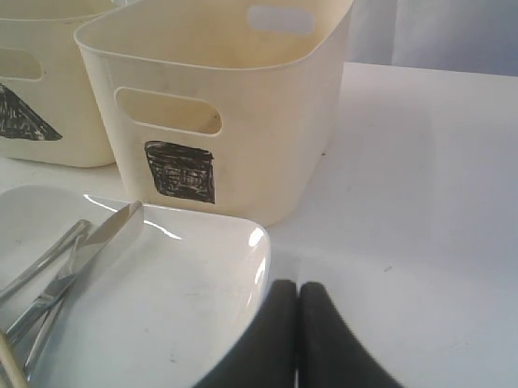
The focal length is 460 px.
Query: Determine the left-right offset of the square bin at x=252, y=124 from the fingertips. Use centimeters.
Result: 2.8 cm to the left, roughly.
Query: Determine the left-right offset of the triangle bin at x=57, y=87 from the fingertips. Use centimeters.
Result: 19.4 cm to the left, roughly.
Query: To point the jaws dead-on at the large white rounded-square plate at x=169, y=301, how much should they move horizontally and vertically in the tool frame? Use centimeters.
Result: Shift 8.7 cm to the left and 11.5 cm down.
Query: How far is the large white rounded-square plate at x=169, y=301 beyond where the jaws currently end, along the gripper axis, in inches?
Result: Something like 6.8 in.
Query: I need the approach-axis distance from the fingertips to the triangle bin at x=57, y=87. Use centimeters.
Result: It's 28.7 cm.
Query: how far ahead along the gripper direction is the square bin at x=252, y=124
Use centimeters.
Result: It's 21.0 cm.
